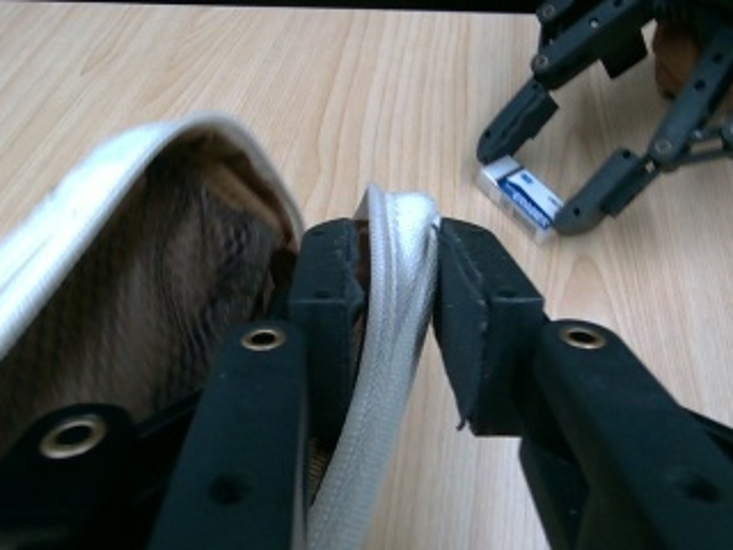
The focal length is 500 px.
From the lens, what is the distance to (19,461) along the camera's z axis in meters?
0.06

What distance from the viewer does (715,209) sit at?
22.0cm

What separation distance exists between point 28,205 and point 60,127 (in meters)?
0.06

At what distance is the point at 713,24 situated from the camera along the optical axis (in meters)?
0.18

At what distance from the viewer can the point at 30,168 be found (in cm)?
26.1

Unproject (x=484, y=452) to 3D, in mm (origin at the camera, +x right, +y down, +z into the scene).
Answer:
(40, 61, 171)

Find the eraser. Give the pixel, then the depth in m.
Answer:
(521,198), 0.216 m

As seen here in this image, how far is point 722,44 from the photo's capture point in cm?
17.3

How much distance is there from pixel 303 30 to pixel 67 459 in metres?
0.31

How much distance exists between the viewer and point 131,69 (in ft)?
0.99

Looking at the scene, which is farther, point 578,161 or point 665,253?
point 578,161

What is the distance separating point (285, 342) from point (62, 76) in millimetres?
317

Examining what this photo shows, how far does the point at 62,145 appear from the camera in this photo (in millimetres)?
270

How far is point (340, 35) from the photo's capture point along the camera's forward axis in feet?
1.01

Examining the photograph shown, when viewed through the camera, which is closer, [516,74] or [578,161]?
[578,161]

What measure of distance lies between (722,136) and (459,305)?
142mm

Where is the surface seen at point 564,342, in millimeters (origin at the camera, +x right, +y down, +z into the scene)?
(29, 10, 74)

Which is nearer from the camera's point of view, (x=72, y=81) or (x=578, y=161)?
(x=578, y=161)
